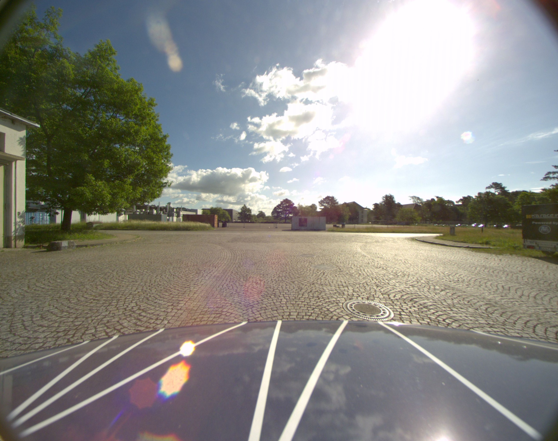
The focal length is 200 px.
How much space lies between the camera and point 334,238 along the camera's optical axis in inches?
714

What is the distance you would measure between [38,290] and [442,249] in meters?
16.3

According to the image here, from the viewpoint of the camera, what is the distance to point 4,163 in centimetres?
824

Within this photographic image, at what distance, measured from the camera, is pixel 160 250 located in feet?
33.4

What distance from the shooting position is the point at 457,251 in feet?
34.8

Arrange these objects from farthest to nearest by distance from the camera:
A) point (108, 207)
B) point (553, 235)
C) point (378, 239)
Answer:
point (378, 239)
point (108, 207)
point (553, 235)

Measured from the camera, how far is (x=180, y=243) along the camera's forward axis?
13.6 meters

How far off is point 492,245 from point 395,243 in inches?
204

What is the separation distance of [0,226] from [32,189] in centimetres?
403

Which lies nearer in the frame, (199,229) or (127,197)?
(127,197)

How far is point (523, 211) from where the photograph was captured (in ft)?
30.1

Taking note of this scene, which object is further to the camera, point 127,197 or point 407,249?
point 127,197

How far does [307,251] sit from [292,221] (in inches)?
1079

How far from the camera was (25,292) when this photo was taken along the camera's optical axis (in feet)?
13.8

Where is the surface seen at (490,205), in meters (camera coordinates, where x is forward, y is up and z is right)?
(57.39, 4.86, 61.65)

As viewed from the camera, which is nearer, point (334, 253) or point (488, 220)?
point (334, 253)

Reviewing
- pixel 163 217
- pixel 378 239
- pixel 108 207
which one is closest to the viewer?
pixel 108 207

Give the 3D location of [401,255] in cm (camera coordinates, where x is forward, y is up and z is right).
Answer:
(942, -155, 583)

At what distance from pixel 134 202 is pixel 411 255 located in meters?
20.0

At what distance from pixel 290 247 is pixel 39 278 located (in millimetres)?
9737

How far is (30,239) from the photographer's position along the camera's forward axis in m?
10.2

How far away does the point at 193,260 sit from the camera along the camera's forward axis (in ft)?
25.7

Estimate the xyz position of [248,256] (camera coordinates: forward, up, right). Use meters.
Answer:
(9.11, -1.56, -1.46)
